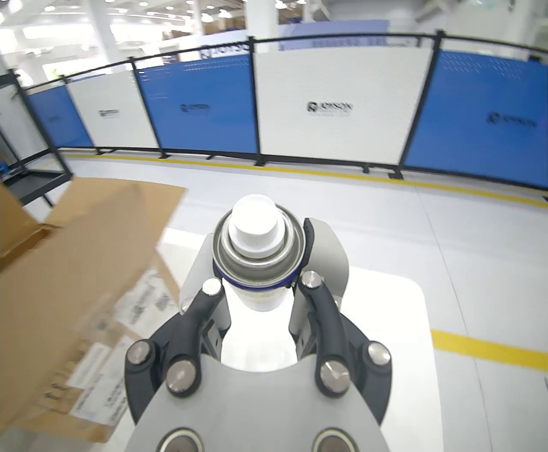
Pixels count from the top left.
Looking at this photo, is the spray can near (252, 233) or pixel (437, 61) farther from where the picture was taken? Pixel (437, 61)
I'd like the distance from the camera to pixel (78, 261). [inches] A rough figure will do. Roughly 8 in
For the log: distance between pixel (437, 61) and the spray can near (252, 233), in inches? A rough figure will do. Roughly 90 in
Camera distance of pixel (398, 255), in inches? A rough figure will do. Roughly 50 in
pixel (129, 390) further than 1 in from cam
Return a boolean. True
